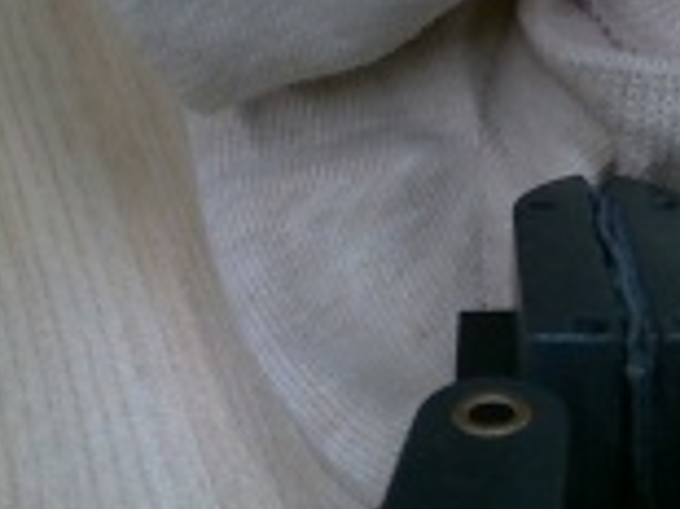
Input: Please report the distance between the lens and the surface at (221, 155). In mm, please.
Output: 121 mm
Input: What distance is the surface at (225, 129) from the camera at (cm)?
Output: 11.9 cm
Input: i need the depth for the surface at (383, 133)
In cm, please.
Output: 10.7 cm
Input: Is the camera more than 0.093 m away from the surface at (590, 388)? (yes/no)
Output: No
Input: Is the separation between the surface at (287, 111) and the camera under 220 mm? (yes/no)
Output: Yes
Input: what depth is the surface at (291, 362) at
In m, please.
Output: 0.109 m
